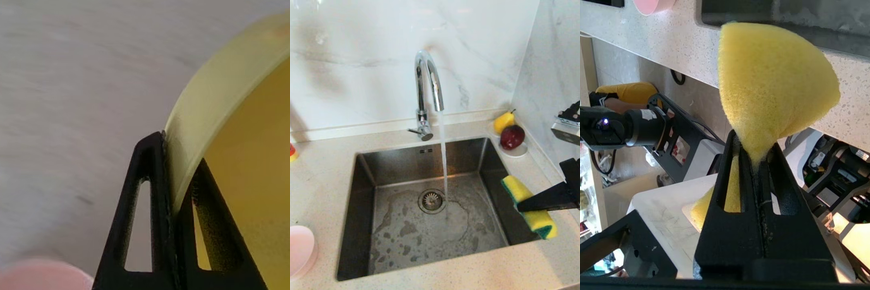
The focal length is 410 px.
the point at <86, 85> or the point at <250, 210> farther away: The point at <86, 85>
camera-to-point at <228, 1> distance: 382 millimeters
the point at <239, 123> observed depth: 159 millimeters
